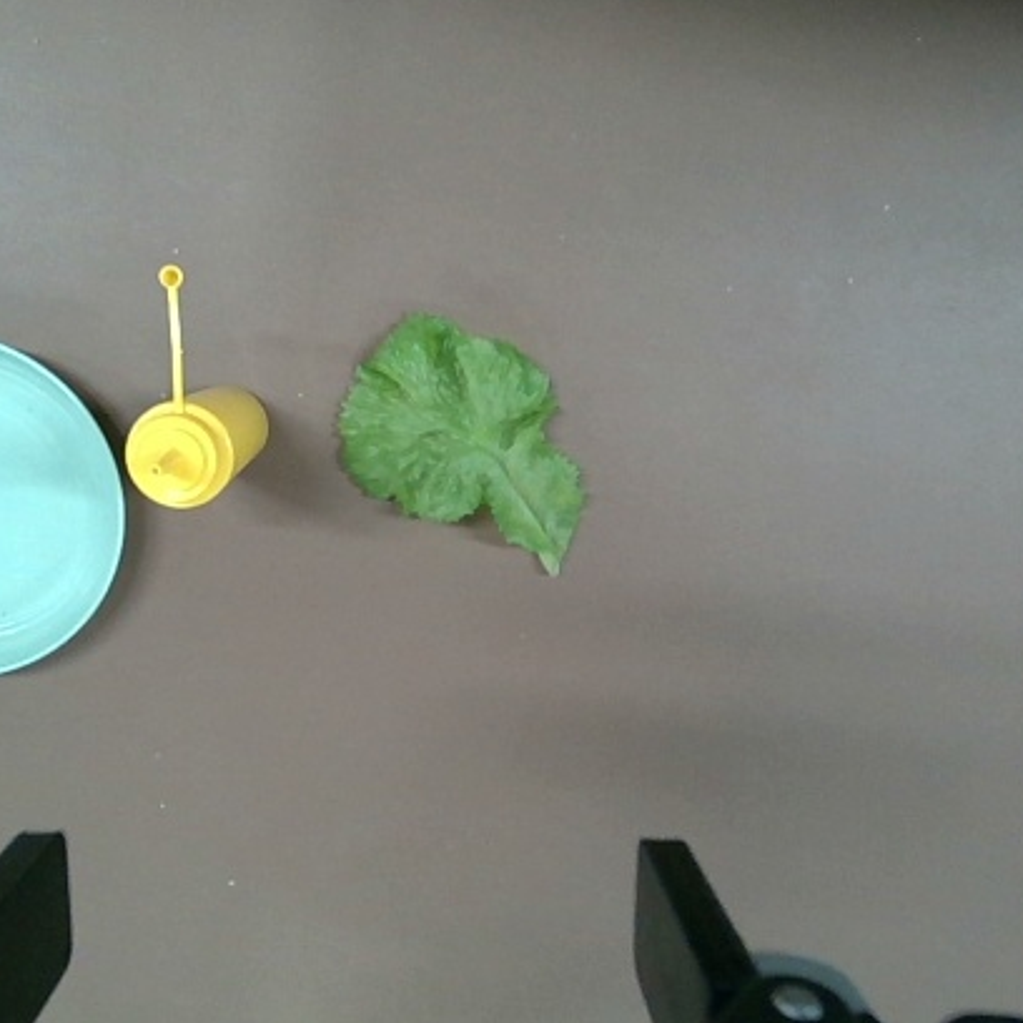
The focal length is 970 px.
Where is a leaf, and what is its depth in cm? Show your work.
Location: (450, 409)
Opposite edges: (355, 386), (580, 479)
Size in the image = sqrt((580 - 355)^2 + (479 - 386)^2) = 243 px
True size: about 13.9 cm
Depth = focal length * true size / size in the image = 970 * 13.9 / 243 = 55.5 cm
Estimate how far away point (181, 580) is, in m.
0.578
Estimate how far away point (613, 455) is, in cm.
57.0
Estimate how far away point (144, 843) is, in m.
0.605
